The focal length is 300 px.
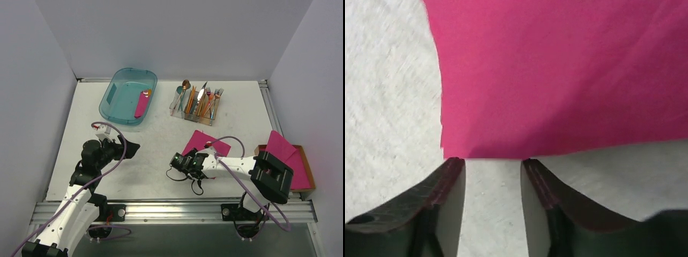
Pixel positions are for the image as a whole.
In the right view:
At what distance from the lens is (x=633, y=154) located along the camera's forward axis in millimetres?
146

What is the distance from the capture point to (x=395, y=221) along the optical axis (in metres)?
0.068

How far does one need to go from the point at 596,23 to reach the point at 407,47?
4.49 inches

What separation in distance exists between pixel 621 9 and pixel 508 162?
0.321 ft

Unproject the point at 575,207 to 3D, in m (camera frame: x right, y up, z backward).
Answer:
(0.016, -0.022, -0.085)

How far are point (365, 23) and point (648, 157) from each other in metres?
0.188

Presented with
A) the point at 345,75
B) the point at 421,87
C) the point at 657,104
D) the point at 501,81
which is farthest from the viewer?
the point at 345,75

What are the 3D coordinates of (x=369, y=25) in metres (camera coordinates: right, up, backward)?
(-0.097, 0.068, -0.190)

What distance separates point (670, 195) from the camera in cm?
14.5

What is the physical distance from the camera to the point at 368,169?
0.231 metres

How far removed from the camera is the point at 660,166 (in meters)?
0.143

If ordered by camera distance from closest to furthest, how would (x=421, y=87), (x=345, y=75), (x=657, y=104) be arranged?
(x=657, y=104) < (x=421, y=87) < (x=345, y=75)

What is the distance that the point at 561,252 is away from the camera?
0.071 metres

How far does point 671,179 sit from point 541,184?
73mm

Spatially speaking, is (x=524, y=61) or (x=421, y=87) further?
(x=421, y=87)

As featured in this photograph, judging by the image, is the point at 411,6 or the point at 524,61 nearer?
the point at 524,61

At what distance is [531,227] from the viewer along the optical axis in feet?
0.415

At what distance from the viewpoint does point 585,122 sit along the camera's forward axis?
147 mm

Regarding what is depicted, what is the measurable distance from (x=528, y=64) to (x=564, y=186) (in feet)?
0.235

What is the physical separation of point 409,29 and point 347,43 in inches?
2.40

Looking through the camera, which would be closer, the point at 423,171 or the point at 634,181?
the point at 634,181

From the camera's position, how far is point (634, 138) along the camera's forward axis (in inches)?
5.56

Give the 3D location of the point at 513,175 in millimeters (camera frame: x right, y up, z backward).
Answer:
(-2, -27, -177)
